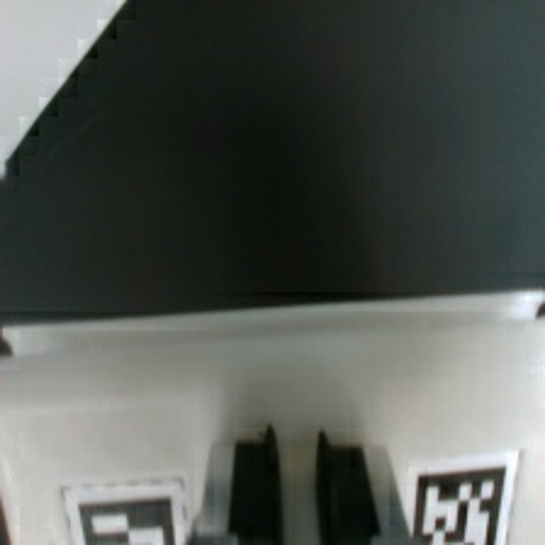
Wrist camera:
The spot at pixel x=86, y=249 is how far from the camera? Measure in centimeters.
13.5 centimeters
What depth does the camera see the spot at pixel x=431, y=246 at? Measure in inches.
5.1 inches
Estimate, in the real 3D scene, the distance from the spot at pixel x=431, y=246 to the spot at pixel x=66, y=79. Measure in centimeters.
12.3 centimeters
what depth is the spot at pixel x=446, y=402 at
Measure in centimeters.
8.6 centimeters
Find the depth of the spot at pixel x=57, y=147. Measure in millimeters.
128 millimeters
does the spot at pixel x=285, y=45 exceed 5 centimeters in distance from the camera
yes
